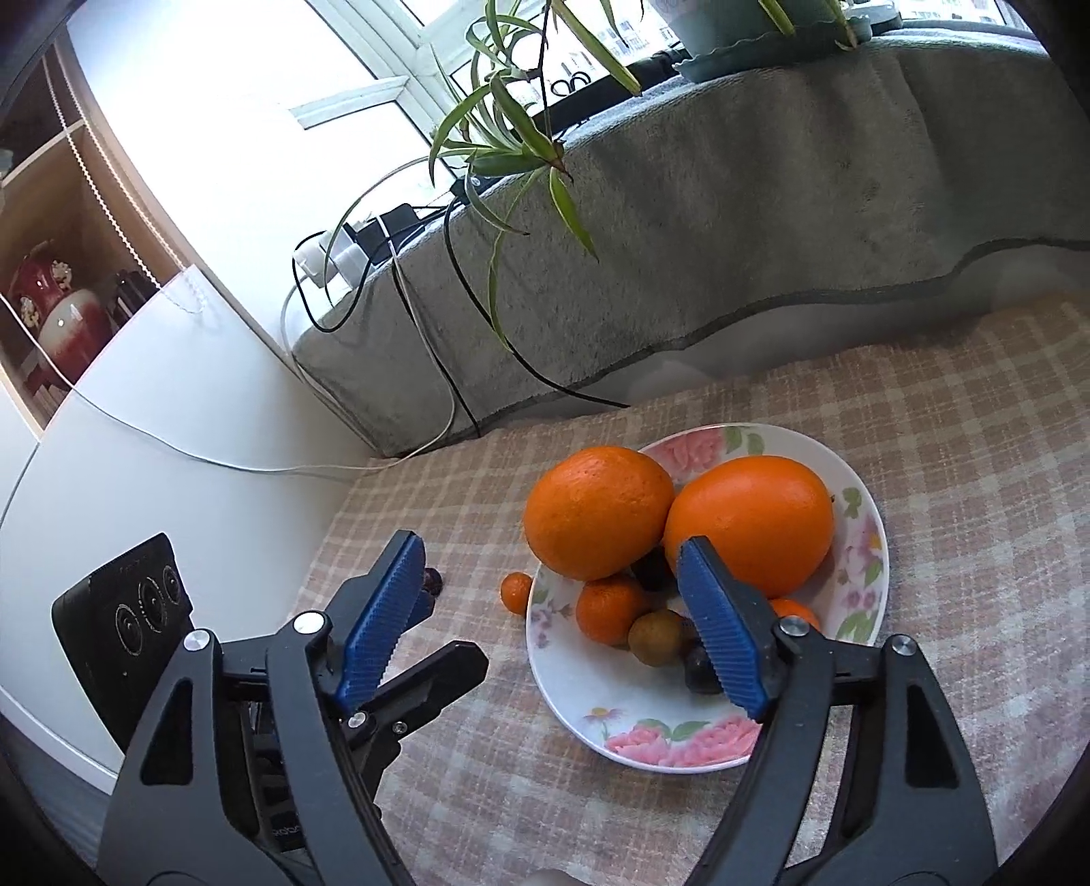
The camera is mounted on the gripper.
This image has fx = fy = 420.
Would the orange near column 599, row 509 make it through a 4in-wide passage? (Y/N)
Y
In this picture, how far from the camera is the orange near column 599, row 509? (in inches)
6.8in
I'd like the distance from the camera to the white floral plate. (in inches)
5.9in
Give the depth of the dark little fruit near column 702, row 681 relative to the camera. (in inches)
5.8in
